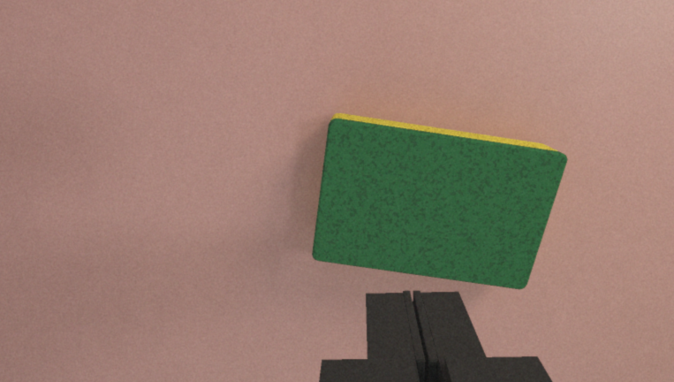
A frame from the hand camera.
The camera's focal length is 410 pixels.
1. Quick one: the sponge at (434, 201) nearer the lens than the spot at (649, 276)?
Yes.
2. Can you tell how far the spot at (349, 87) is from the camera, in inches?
8.2 inches.
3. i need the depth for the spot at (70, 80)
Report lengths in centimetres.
21.6 centimetres.
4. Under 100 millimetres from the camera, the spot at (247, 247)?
No.
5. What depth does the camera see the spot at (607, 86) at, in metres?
0.200 metres.
